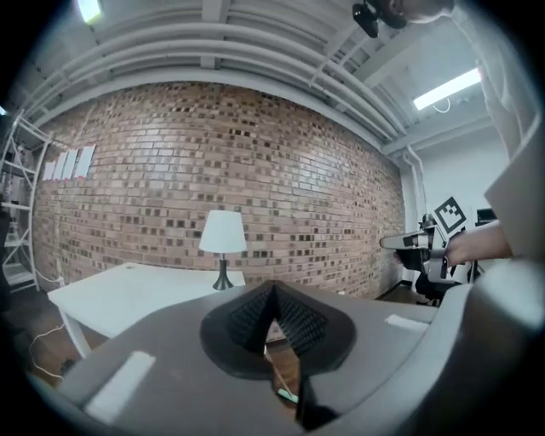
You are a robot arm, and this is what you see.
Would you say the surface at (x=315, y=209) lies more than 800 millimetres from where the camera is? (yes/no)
yes
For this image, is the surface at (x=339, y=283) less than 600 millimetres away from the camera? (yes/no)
no
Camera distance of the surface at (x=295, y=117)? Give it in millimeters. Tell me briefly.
1088 millimetres, roughly.
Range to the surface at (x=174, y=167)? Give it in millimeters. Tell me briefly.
Around 720 millimetres.
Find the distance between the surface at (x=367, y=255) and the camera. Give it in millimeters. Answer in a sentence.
I'd estimate 1301 millimetres.
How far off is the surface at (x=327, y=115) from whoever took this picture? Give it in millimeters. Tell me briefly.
Maybe 1256 millimetres.
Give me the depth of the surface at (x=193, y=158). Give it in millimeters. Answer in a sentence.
The depth is 769 millimetres.
